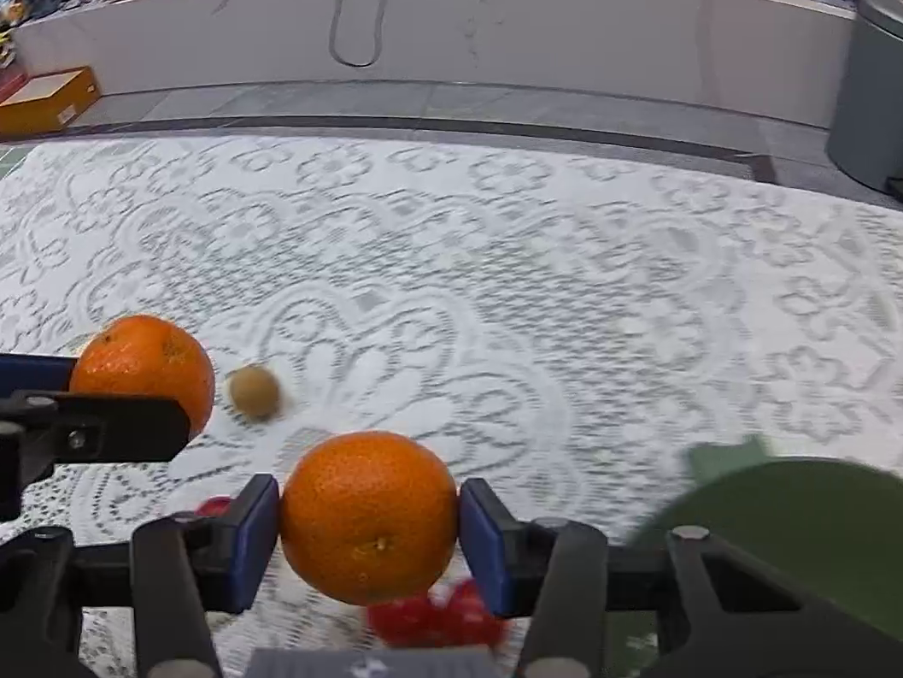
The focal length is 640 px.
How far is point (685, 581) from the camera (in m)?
0.074
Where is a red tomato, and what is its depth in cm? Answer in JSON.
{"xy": [411, 622], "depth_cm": 22.9}
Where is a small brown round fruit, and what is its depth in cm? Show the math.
Location: (254, 391)
Endpoints: (254, 365), (254, 419)
Apparent span = 419 - 365 = 54 px
True span ≈ 2.8 cm
Depth = focal length × true span / apparent span = 640 × 2.8 / 54 = 33.2 cm
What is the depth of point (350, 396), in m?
0.337
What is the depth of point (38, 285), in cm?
44.9
